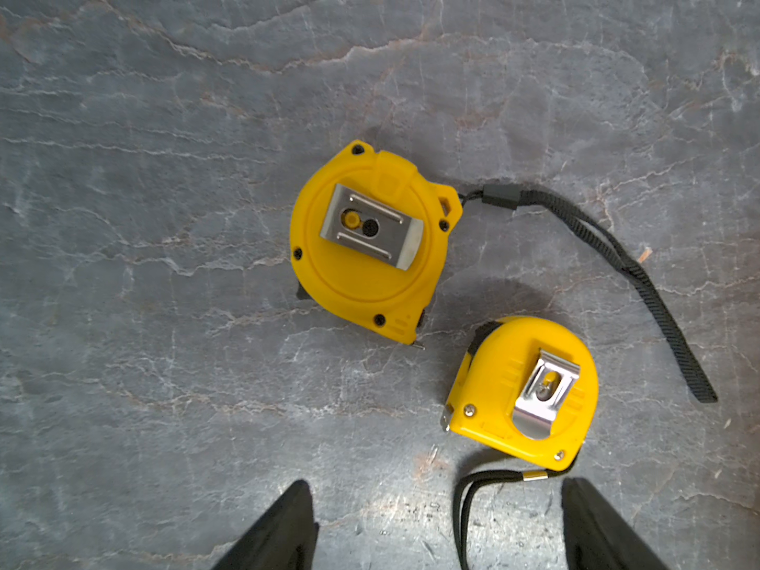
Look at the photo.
sideways offset the strap near <497, 194> vs gripper
1: left by 2.8 centimetres 2: right by 2.8 centimetres
2: right by 2.8 centimetres
The small tape measure near <374, 220> closer than 3.6 centimetres to the fingertips?
1: Yes 2: No
2: No
For the strap near <497, 194>, give the up-or-down offset from the gripper's boresight in the wrist image.
1: down by 5.9 centimetres 2: up by 5.9 centimetres
2: up by 5.9 centimetres
